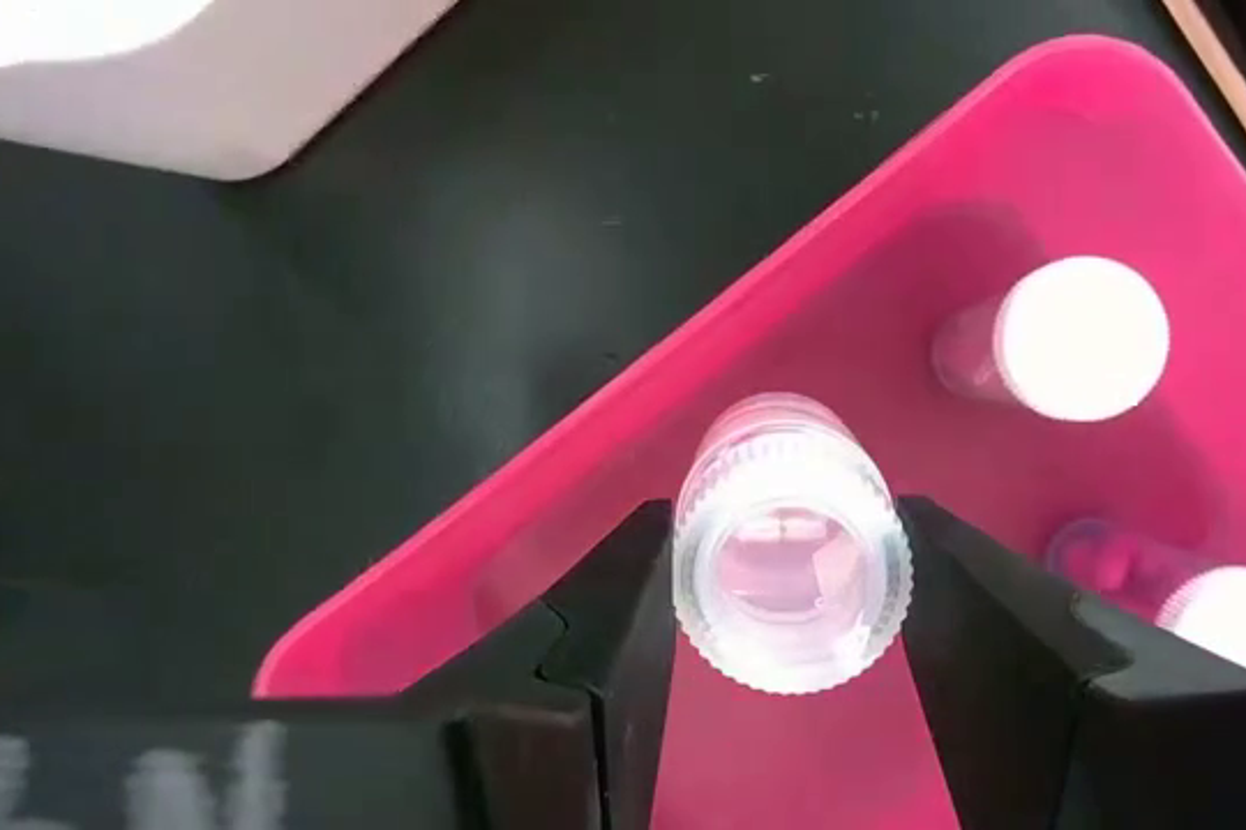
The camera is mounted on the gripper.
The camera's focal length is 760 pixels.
Input: will need to grip the white cap at (1083, 314), how wide is it
A rough figure will do.
Output: roughly 1 in
Input: Depth to the white cap at (1083, 314), please. A rough figure will do.
Output: roughly 4 in
